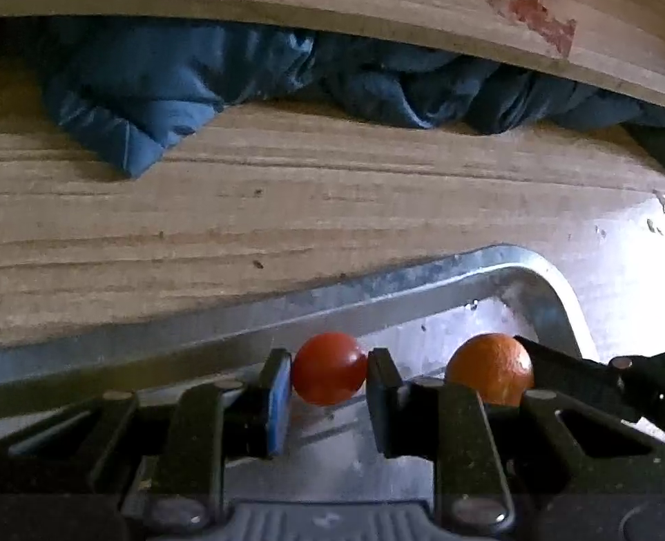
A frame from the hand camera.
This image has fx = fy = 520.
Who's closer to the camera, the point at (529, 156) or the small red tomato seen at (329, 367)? The small red tomato seen at (329, 367).
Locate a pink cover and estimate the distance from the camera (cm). I don't see a pink cover.
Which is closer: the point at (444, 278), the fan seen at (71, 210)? I can't tell, because I don't see any fan.
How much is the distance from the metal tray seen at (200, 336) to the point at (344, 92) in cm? 11.5 cm.
